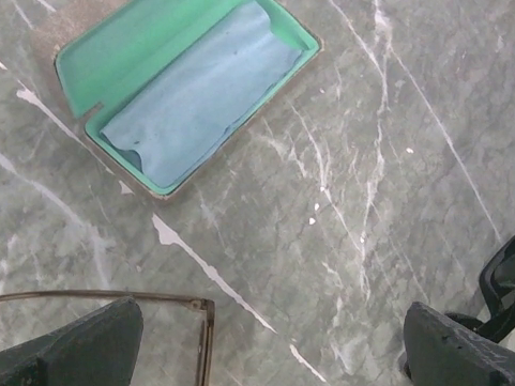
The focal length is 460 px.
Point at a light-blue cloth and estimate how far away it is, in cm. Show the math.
Location: (197, 101)
Edges: (173, 62), (236, 128)
Span in the image = √((236 - 173)² + (128 - 62)²) = 91 px
Physical span ≈ 5.9 cm
Depth = focal length · physical span / span in the image = 460 · 5.9 / 91 = 29.8 cm
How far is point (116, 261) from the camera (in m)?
0.268
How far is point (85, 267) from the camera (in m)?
0.264
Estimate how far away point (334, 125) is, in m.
0.322
